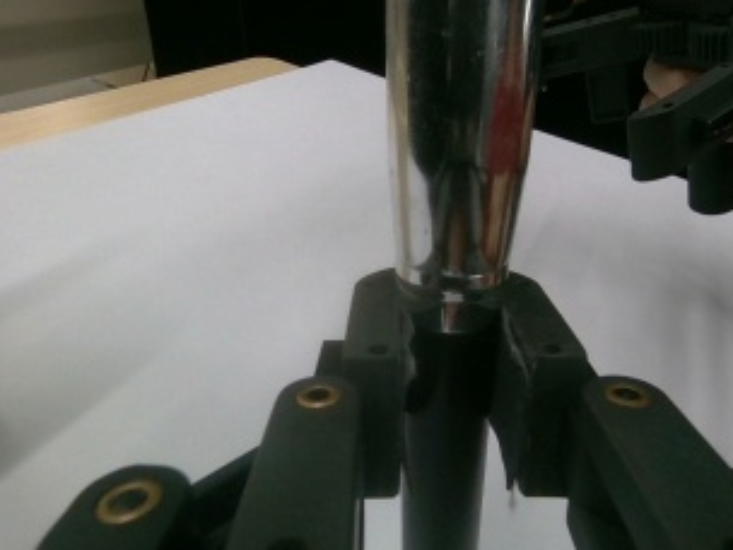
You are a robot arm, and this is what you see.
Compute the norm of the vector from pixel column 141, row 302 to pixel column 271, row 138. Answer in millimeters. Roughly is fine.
213 millimetres
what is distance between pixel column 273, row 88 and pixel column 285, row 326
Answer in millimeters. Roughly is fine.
340 millimetres
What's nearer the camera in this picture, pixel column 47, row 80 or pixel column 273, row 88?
Pixel column 273, row 88
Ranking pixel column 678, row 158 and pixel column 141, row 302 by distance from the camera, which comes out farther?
Pixel column 141, row 302
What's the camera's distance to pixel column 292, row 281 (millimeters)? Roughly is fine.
292 millimetres
